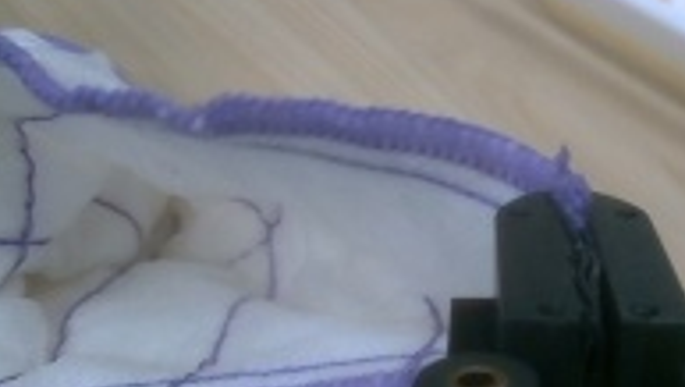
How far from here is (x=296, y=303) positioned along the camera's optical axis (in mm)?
167

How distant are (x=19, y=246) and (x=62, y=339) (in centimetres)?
2.7

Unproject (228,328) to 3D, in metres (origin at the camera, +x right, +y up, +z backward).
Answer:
(-0.023, -0.028, -0.168)

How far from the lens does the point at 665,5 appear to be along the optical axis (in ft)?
0.835

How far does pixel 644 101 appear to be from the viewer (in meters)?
0.259

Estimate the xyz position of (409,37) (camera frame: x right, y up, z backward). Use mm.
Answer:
(27, 61, -304)

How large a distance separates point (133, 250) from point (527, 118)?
136 millimetres

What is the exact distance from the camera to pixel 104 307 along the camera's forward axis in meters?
0.183

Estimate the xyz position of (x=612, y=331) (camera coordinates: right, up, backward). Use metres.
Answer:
(0.027, -0.014, -0.073)

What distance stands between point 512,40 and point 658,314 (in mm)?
236

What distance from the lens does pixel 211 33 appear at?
0.327 m

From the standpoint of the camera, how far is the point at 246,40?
320mm

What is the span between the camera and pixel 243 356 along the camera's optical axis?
0.160 meters

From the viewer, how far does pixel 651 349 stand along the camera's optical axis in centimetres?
6.9

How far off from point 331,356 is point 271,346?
1.4 centimetres

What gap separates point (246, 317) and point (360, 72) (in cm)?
14.8

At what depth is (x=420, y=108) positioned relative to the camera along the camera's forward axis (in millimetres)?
277
